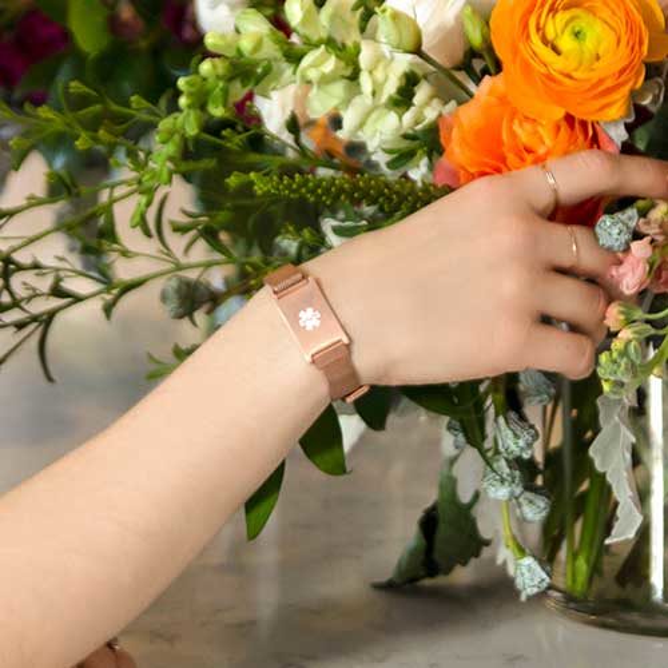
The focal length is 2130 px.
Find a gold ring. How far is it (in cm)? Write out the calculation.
Location: (552, 185)
Endpoints: (545, 163), (556, 207)
Size in the image = √((556 − 545)² + (207 − 163)²) = 45 px
True size ≈ 1.7 cm
Distance from the camera = focal length × true size ÷ size in the image = 2130 × 1.7 ÷ 45 = 80.5 cm
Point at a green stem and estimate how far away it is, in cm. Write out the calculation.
Location: (569, 477)
Endpoints: (564, 378), (569, 589)
Size in the image = √((569 − 564)² + (589 − 378)²) = 211 px
True size ≈ 9.2 cm
Distance from the camera = focal length × true size ÷ size in the image = 2130 × 9.2 ÷ 211 = 92.9 cm
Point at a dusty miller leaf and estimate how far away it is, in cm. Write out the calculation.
Location: (617, 465)
Endpoints: (608, 397), (627, 539)
Size in the image = √((627 − 608)² + (539 − 397)²) = 143 px
True size ≈ 5.5 cm
Distance from the camera = focal length × true size ÷ size in the image = 2130 × 5.5 ÷ 143 = 81.9 cm
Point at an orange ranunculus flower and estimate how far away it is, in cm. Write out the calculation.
Location: (511, 142)
Endpoints: (441, 131), (617, 151)
Size in the image = √((617 − 441)² + (151 − 131)²) = 177 px
True size ≈ 6.7 cm
Distance from the camera = focal length × true size ÷ size in the image = 2130 × 6.7 ÷ 177 = 80.6 cm
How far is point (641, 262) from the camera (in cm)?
78.0
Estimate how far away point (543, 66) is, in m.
0.773
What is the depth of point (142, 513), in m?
0.789
